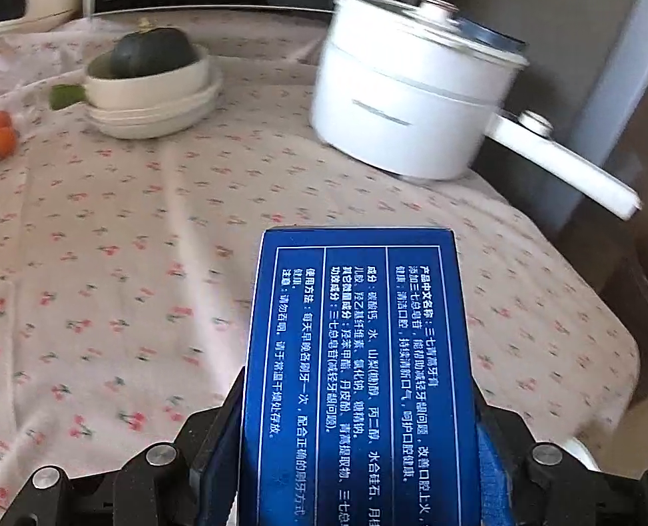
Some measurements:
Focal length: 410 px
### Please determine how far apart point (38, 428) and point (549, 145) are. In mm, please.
Looks like 547 millimetres.

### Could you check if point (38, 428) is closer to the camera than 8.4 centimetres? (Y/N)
N.

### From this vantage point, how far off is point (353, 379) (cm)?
Close to 9.4 centimetres.

